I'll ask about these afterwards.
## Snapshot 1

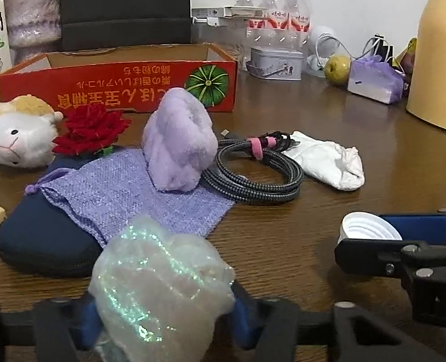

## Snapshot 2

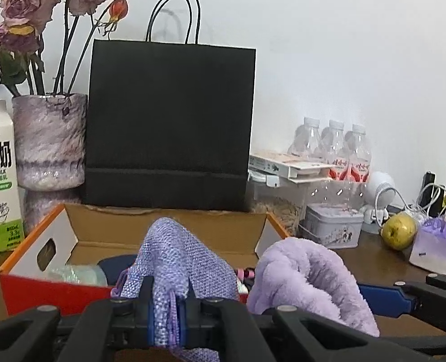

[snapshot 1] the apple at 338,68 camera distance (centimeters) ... 67.6
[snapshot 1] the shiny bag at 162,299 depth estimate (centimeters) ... 10.4
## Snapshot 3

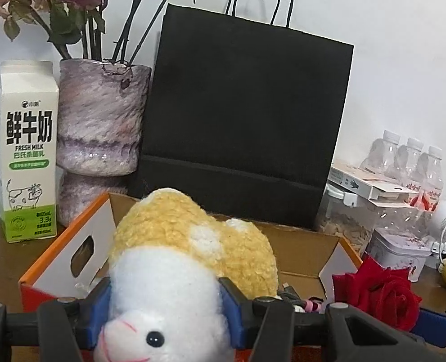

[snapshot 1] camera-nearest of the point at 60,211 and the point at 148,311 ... point at 148,311
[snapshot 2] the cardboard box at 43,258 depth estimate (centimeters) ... 36.3
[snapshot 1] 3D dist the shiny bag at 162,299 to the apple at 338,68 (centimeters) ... 69.5
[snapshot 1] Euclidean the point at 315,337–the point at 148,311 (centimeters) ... 5.6
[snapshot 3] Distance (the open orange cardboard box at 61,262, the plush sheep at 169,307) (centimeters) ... 20.2
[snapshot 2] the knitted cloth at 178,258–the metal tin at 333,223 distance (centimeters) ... 49.3
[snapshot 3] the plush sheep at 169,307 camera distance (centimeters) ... 11.6
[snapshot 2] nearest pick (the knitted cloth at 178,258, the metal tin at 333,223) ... knitted cloth
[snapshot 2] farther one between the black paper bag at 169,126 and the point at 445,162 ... point at 445,162
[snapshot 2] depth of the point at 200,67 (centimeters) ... 48.6
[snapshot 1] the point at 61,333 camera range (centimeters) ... 7.1
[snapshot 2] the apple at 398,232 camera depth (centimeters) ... 58.0
